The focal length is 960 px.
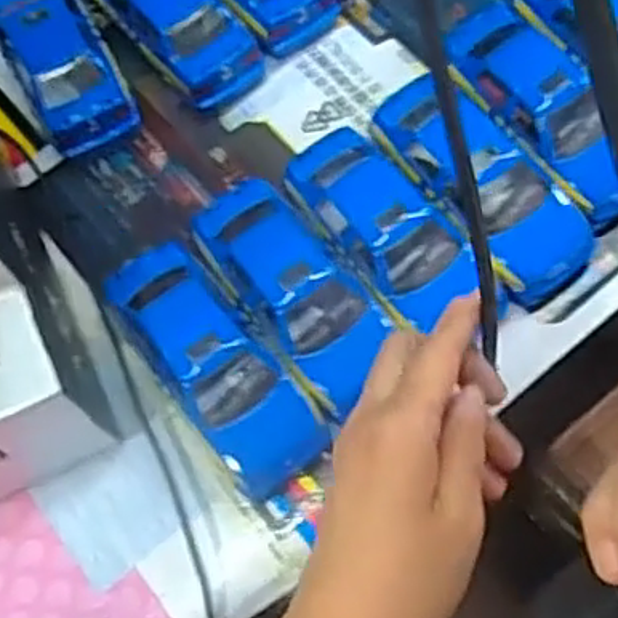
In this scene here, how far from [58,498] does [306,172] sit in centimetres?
19.8

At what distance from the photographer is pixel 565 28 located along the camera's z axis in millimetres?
496

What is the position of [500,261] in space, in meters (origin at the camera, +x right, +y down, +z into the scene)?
(0.095, -0.023, 0.469)

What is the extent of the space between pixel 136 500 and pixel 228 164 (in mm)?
185

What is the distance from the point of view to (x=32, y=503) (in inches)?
18.20

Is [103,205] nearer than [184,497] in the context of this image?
No

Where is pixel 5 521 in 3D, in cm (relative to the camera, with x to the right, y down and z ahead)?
(-14.2, 10.1, 46.0)

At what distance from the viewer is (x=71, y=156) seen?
52.9 centimetres

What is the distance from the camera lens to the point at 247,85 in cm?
53.5

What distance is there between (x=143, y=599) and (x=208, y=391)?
0.099 metres

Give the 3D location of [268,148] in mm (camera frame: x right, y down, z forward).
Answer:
(-21, -85, 521)

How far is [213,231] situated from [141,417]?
9.6cm

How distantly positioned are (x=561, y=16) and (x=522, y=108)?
62mm

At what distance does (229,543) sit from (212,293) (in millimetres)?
116

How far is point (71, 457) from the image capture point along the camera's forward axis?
467mm

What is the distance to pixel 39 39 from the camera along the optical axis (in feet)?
1.700

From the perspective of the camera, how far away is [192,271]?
463mm

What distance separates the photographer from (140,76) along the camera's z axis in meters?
0.546

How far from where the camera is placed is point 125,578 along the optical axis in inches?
17.35
